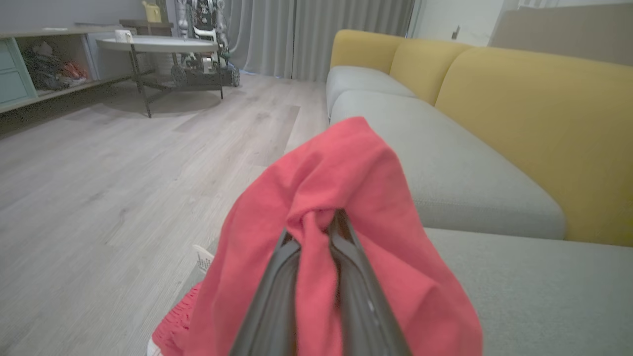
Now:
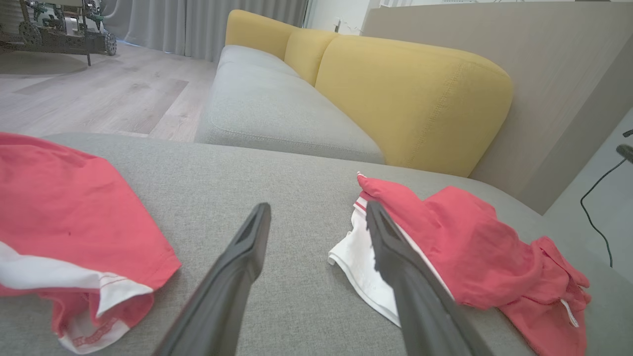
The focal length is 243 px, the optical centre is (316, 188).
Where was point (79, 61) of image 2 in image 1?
[214, 95]
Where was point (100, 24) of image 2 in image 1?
[228, 61]
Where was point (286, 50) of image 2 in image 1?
[392, 63]
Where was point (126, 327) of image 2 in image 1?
out of view
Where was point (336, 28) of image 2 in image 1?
[454, 35]
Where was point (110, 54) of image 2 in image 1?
[235, 85]
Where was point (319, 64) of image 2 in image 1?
[441, 81]
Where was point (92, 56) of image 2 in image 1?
[223, 90]
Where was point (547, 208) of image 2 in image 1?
out of view
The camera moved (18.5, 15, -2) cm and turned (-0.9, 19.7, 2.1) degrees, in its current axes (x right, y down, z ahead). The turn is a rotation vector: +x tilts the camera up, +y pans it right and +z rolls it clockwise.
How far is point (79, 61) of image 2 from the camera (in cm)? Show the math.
Match in image 1: (214, 95)
Lens distortion: too large to triangulate
Estimated depth ≈ 183.5 cm
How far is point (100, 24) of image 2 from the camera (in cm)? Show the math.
Match in image 1: (228, 61)
Lens distortion: too large to triangulate
Estimated depth ≈ 210.1 cm
